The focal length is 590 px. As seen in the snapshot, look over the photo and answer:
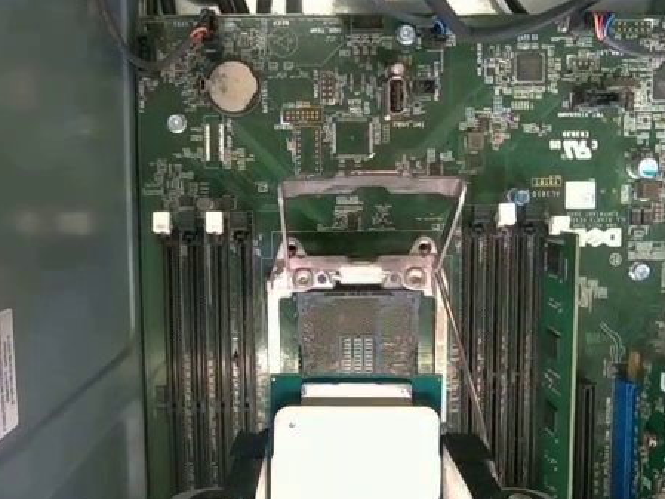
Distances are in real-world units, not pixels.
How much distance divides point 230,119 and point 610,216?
0.549 feet

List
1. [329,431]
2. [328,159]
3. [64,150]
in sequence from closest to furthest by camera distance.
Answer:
[329,431], [64,150], [328,159]

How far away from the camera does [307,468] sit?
144mm

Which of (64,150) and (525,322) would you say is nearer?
(64,150)

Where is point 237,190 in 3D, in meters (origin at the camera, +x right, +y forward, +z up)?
(-0.040, 0.245, 0.025)

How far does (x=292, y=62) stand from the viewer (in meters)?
0.240

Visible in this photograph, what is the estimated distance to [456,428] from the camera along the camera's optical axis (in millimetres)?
257

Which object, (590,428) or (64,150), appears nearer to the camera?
(64,150)

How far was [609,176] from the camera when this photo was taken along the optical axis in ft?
0.819

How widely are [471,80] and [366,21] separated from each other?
0.165 feet

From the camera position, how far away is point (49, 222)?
0.544ft

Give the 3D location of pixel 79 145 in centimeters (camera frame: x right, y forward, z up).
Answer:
(-8.2, 18.8, 3.4)

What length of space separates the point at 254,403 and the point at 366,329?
58 millimetres

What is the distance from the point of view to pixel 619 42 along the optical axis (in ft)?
0.801

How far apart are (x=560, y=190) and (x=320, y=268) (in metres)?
0.108

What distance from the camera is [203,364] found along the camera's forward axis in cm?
25.0

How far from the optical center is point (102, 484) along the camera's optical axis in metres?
0.214
